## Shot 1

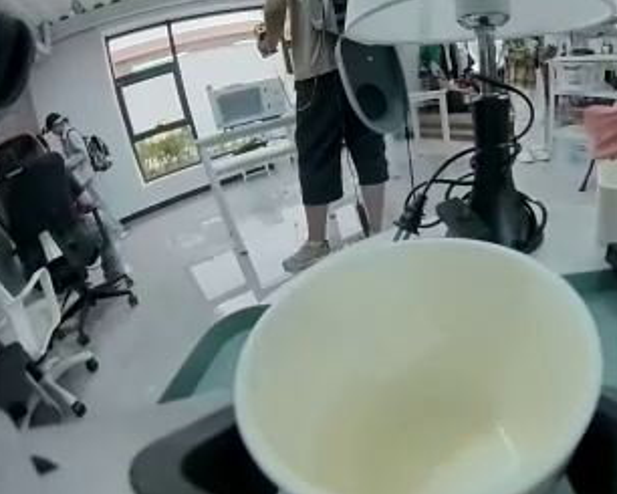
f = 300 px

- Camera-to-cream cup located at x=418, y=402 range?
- 0.10 m.
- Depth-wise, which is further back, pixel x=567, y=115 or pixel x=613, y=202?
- It would be pixel x=567, y=115.
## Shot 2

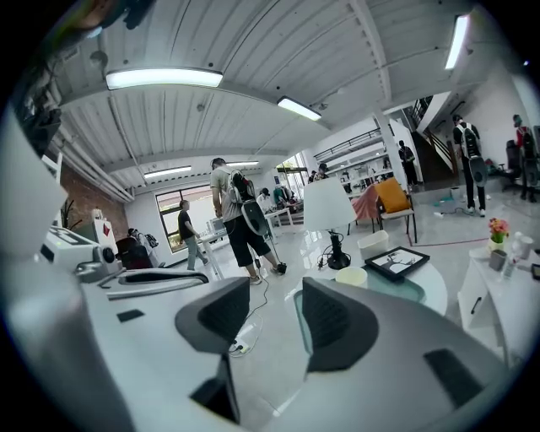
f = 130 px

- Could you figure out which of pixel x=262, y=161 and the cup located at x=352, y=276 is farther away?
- It would be pixel x=262, y=161.
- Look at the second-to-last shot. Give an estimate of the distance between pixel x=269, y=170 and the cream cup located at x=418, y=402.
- About 4.32 m, straight-line.
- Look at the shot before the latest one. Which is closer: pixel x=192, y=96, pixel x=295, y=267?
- It looks like pixel x=295, y=267 is nearer.
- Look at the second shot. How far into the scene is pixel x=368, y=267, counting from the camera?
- The camera is 0.38 m from pixel x=368, y=267.
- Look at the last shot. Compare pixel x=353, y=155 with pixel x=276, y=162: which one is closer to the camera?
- That's pixel x=353, y=155.
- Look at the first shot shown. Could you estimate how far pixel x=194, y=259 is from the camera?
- 2.39 m or so.
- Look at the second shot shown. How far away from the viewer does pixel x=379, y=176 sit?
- It's about 2.54 m away.
